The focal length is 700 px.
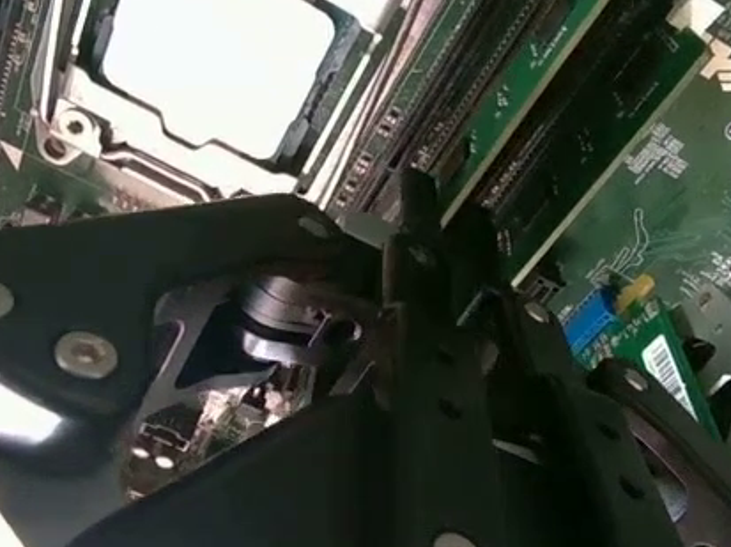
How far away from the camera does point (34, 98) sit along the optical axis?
168 millimetres

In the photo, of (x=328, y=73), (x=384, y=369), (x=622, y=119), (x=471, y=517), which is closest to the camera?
(x=471, y=517)

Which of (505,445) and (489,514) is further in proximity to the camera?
(505,445)

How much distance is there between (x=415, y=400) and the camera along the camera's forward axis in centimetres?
8.4

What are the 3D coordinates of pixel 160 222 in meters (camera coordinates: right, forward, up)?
(-0.029, 0.100, 0.007)

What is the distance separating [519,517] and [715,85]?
11.4cm

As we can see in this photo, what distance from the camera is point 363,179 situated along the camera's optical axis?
17.2 cm

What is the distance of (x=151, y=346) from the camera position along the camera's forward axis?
0.262ft

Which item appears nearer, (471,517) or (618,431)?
(471,517)

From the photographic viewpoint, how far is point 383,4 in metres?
0.143

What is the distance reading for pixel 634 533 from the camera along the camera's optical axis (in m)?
0.077

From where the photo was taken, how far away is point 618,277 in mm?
182

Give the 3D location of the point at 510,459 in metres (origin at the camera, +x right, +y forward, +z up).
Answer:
(0.019, 0.094, -0.025)

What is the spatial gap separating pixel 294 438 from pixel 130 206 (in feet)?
0.404

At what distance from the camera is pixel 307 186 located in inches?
6.76

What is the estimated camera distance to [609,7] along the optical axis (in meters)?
0.141

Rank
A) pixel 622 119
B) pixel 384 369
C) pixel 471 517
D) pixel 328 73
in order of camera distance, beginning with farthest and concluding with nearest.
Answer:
pixel 328 73, pixel 622 119, pixel 384 369, pixel 471 517

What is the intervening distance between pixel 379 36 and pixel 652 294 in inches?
3.48

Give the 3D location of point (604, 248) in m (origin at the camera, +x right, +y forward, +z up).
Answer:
(0.061, 0.177, 0.006)

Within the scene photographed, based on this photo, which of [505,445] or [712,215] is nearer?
[505,445]

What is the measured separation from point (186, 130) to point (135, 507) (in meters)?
0.114

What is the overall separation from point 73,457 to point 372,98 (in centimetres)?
10.8

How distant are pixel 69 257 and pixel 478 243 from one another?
0.272ft
